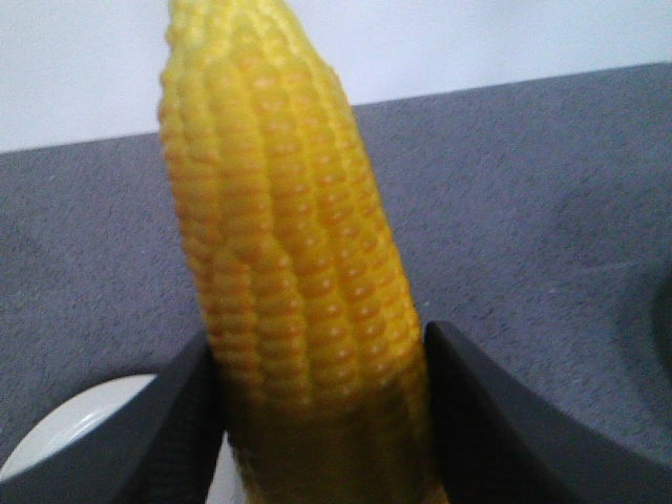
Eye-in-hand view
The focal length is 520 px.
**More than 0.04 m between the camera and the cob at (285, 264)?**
yep

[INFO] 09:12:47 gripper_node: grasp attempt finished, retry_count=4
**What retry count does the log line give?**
The log line gives a retry count of 4.

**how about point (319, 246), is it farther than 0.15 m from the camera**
nope

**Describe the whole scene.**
A yellow ear of corn is held upright between two dark gripper fingers, close to the camera. Behind it is a dark grey speckled surface with a round white object, partly hidden, at the lower left. A pale area runs along the top, and part of a dark object shows at the right edge.

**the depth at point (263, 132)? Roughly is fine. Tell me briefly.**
Relative to the camera, point (263, 132) sits at a depth of 0.09 m.

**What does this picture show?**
It shows a robot gripper holding a yellow corn cob above a dark surface.

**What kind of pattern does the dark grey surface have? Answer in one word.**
Speckled

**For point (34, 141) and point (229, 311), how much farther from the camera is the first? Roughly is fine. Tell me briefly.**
The depth of point (34, 141) exceeds that of point (229, 311) by 0.45 m.

